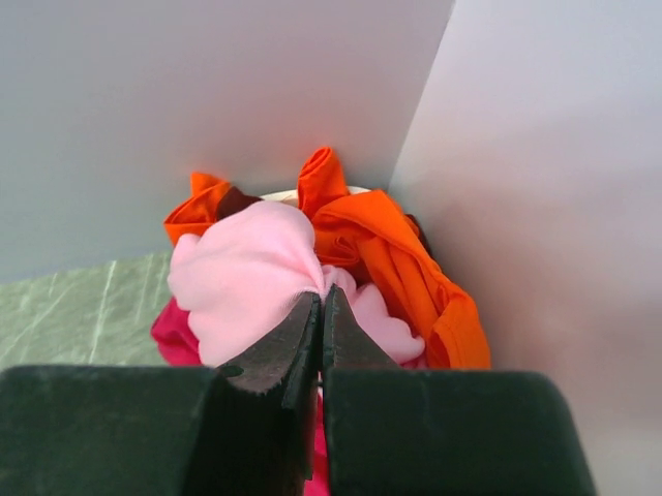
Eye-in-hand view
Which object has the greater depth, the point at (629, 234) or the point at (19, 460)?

the point at (629, 234)

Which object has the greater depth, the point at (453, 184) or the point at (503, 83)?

the point at (453, 184)

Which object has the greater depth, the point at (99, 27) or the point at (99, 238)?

the point at (99, 238)

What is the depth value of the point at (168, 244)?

0.514 meters

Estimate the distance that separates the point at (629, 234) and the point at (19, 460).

0.250 meters

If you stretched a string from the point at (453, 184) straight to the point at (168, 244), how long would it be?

0.355 meters

